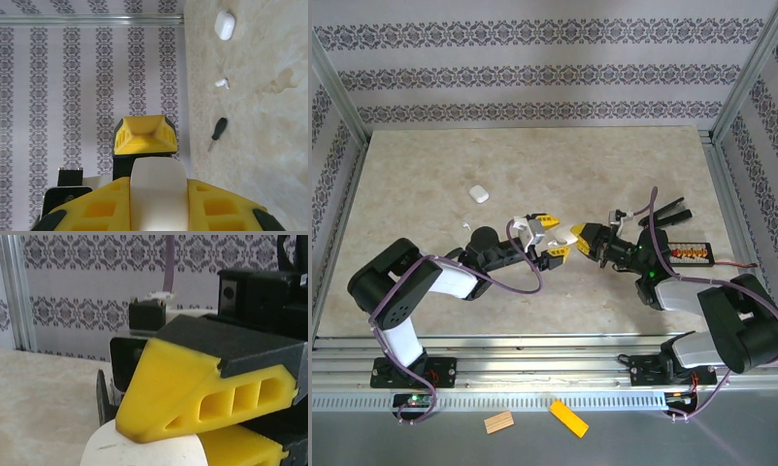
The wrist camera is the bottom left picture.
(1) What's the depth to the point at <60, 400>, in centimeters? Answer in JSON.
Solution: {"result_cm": 48.9}
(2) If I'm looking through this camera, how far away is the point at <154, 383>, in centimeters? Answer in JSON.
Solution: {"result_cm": 10.8}
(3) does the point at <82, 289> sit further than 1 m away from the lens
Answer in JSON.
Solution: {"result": false}
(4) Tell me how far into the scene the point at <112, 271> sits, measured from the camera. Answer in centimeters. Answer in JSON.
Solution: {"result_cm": 67.0}
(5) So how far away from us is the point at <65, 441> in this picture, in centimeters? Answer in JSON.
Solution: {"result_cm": 38.8}
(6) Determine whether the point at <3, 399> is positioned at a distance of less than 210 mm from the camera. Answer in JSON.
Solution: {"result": false}
